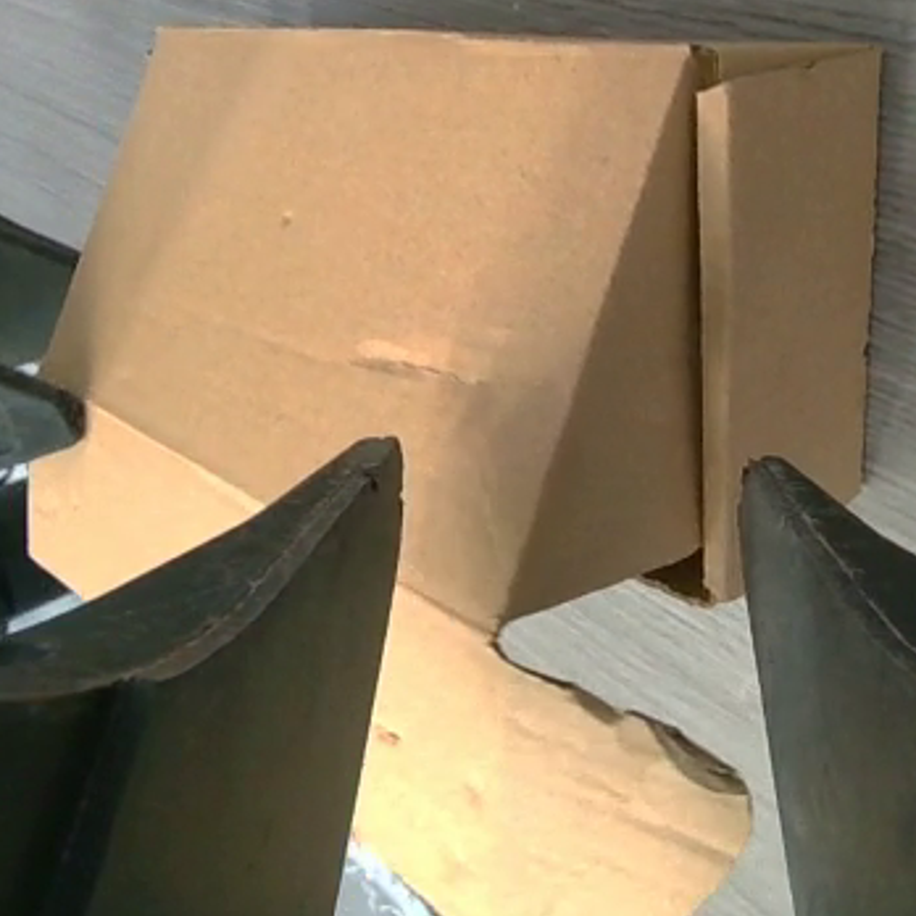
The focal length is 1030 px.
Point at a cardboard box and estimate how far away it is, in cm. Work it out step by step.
Location: (567, 267)
Edges: (424, 897), (469, 40)
Size in the image = √((469 − 424)² + (897 − 40)²) = 858 px
Physical size ≈ 14.1 cm
Depth = focal length × physical size / size in the image = 1030 × 14.1 / 858 = 16.9 cm
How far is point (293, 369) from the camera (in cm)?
18.9
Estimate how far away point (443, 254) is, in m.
0.172
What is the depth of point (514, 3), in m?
0.241
